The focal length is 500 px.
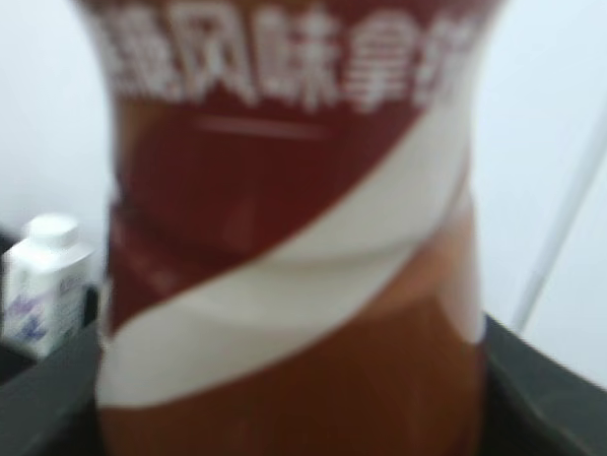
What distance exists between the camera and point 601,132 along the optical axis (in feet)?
1.33

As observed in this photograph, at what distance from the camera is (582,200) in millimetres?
429

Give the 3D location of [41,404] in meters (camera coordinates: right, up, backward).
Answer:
(-0.035, -0.024, -0.068)

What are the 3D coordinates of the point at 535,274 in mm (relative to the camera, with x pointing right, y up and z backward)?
(214, -43, -468)

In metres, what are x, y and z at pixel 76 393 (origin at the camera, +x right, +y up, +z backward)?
(-0.032, -0.023, -0.071)

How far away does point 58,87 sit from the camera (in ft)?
1.72

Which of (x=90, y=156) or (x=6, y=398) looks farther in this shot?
(x=90, y=156)

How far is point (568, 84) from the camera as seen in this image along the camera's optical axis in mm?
401

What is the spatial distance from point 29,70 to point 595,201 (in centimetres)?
57.0

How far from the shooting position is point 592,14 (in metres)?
0.38

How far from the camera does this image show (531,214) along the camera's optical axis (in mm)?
449

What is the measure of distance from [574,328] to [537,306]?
3.7 cm

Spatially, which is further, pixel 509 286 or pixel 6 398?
pixel 509 286

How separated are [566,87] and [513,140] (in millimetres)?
57

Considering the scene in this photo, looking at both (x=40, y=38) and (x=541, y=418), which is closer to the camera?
(x=541, y=418)

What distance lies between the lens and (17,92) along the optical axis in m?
0.55

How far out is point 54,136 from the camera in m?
0.55

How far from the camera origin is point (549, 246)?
17.87 inches

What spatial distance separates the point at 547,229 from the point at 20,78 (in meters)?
0.56

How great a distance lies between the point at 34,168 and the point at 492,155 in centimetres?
49.7
